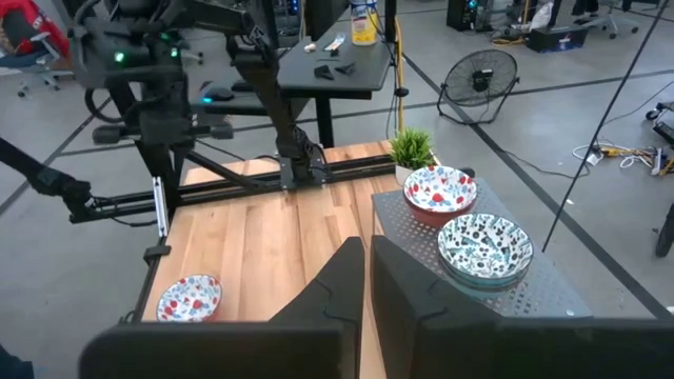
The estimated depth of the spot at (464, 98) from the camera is 2.76 m.
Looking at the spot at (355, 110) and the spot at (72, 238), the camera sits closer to the spot at (72, 238).
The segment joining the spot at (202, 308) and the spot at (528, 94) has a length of 3.44 m.
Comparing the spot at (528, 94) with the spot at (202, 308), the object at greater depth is the spot at (528, 94).
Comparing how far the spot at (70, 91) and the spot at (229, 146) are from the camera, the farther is the spot at (70, 91).
